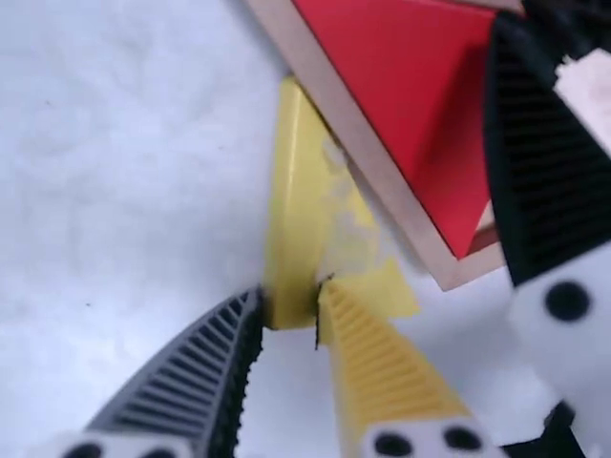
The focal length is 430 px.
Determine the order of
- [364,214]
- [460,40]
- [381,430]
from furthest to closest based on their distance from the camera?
[364,214] → [460,40] → [381,430]

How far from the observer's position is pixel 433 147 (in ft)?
0.396

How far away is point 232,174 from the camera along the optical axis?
13.1cm

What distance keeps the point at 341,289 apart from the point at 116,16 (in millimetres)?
95

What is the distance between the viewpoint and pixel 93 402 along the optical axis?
191mm

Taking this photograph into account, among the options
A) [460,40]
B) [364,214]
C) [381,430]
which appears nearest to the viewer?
[381,430]

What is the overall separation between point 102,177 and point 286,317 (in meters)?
0.071

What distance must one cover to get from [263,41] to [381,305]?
0.096 meters

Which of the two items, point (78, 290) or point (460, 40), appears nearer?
point (460, 40)

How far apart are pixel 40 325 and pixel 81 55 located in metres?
0.107

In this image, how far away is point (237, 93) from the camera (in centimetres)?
12.0

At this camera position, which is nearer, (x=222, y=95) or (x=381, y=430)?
(x=381, y=430)

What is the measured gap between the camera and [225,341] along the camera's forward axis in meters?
0.102

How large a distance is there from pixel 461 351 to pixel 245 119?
4.65 inches

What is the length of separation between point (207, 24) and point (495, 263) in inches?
4.43

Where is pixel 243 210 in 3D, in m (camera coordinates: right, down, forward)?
(-0.016, -0.004, 0.137)

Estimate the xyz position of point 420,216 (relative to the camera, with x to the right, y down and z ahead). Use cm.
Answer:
(3.8, -0.2, 13.2)

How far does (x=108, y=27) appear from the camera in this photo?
112 mm

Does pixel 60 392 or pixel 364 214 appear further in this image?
pixel 60 392

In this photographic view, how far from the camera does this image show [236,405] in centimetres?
9.3

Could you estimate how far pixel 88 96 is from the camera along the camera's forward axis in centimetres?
12.1

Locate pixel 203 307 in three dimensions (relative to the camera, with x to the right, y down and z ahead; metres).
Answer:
(-0.033, 0.030, 0.156)

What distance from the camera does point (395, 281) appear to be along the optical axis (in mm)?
154
